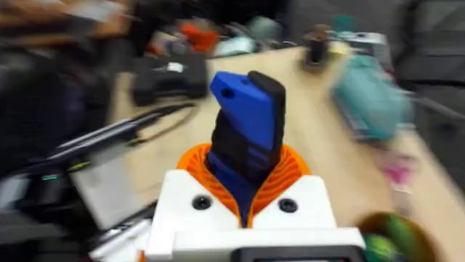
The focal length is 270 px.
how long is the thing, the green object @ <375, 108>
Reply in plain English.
Roughly 20.7 centimetres at its longest.
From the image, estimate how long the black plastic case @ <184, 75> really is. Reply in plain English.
Somewhere around 20.4 centimetres.
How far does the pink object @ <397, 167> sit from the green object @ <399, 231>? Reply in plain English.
About 21.2 centimetres.
